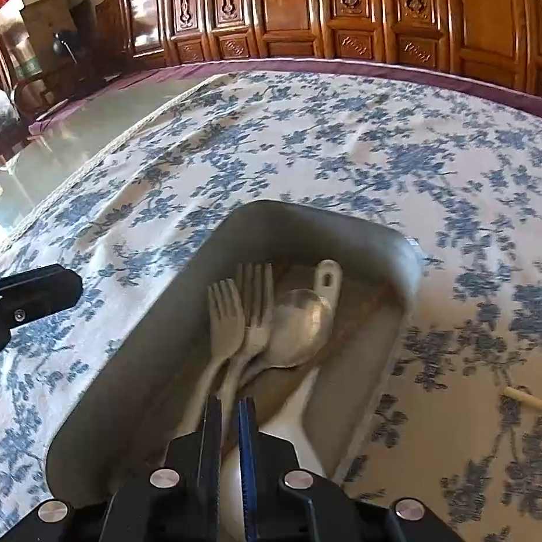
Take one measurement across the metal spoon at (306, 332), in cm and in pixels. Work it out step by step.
Real span ≈ 3.3 cm
Opposite edges: (273, 317), (326, 342)
Span in pixels = √((326 - 273)² + (342 - 317)²) = 59 px
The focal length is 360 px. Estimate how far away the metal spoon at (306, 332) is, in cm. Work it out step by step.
Distance from the camera = focal length × real span / span in pixels = 360 × 3.3 / 59 = 20.1 cm
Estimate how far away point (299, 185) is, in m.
0.312
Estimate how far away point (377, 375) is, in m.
0.190
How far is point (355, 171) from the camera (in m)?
0.307
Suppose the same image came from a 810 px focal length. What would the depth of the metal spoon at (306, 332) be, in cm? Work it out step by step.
Distance from the camera = focal length × real span / span in pixels = 810 × 3.3 / 59 = 45.3 cm
